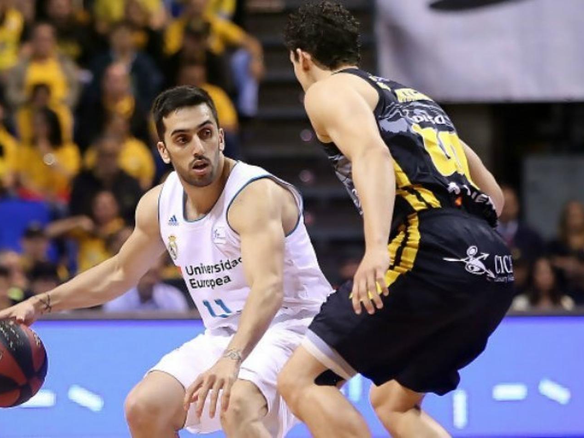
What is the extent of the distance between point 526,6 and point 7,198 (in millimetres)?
3786

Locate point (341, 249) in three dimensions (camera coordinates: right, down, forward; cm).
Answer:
(36, 23, 2064)

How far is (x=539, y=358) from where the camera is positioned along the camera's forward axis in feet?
50.0

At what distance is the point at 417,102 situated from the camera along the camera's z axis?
9.93m

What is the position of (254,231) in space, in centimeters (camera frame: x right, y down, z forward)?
(-14, 5, 1014)

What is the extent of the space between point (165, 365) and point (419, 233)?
57.9 inches

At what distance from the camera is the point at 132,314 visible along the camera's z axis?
15.2 metres

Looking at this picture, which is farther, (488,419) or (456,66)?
(456,66)

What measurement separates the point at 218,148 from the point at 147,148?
9.80m

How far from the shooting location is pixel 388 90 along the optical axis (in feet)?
32.2

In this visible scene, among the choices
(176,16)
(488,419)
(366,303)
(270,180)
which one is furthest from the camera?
(176,16)

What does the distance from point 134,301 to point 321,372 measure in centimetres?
780

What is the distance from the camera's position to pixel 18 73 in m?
20.7

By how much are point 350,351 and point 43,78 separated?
11.4 metres

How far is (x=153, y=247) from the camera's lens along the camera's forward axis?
11.2 metres

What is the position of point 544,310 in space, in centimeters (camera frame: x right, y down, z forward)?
(138, 50, 1536)

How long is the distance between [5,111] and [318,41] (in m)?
11.1

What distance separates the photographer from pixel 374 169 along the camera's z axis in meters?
9.06

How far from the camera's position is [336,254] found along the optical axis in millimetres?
20283

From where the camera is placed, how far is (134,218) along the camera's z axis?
62.8 ft

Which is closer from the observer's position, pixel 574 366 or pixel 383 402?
pixel 383 402

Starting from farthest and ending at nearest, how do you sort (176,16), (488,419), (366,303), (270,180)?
(176,16), (488,419), (270,180), (366,303)

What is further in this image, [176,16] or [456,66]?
[176,16]
